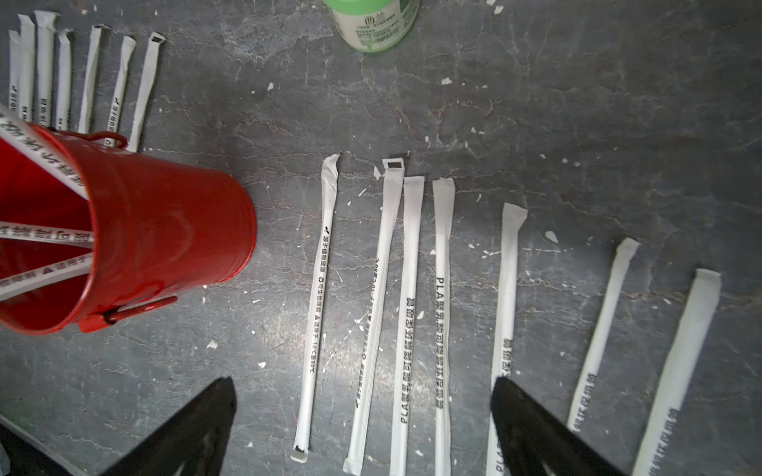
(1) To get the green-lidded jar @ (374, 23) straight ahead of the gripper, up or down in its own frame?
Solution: up
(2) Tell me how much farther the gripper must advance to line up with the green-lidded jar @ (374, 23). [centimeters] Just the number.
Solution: 14.0
